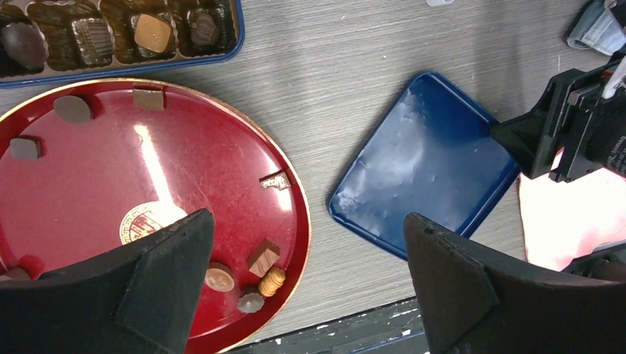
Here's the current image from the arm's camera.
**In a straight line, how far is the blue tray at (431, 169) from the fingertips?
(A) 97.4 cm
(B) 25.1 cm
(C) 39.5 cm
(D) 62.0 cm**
(B) 25.1 cm

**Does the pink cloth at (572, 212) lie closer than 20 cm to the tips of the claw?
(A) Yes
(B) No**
(B) No

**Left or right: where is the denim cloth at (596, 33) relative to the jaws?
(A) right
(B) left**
(A) right

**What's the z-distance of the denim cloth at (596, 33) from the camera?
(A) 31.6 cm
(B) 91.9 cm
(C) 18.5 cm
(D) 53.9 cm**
(A) 31.6 cm

